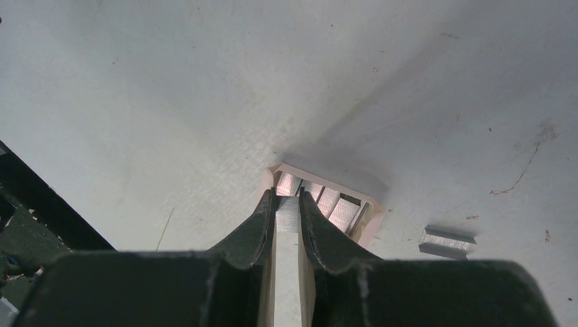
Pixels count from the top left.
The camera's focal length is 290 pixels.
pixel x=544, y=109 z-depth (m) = 0.131
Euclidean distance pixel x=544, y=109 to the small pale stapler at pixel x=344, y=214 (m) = 0.104
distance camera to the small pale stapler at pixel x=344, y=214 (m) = 0.161
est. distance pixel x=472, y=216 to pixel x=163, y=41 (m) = 0.191
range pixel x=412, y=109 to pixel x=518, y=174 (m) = 0.061
